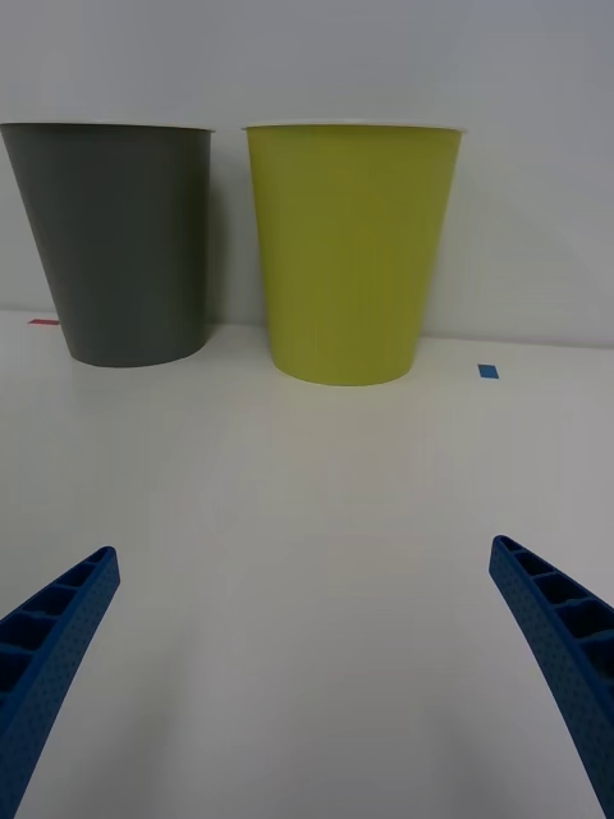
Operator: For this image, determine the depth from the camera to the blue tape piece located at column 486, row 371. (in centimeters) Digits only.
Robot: 54.0
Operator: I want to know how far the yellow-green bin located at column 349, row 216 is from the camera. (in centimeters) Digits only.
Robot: 41.4
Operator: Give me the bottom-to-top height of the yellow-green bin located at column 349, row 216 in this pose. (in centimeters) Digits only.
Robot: 22.2
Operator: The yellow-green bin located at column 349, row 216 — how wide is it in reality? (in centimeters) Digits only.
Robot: 16.4
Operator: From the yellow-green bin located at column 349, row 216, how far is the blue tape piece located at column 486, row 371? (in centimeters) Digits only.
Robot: 23.5
